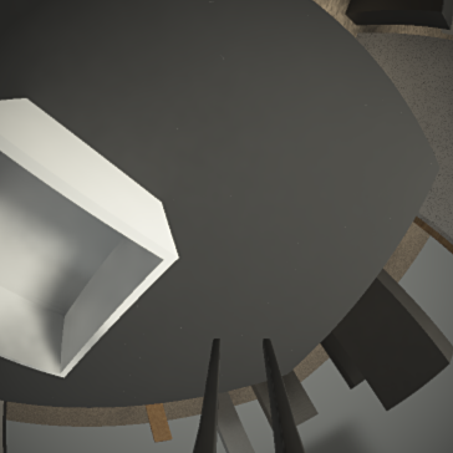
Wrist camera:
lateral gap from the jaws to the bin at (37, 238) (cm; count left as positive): 16.1
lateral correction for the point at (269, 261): right
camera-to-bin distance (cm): 14.2
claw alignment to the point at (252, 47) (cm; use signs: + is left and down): -0.8, -18.6
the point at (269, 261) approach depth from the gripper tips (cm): 14.1
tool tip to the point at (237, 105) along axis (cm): 7.9
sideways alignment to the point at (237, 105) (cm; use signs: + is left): 0.2
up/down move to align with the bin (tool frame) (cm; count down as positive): -5.3
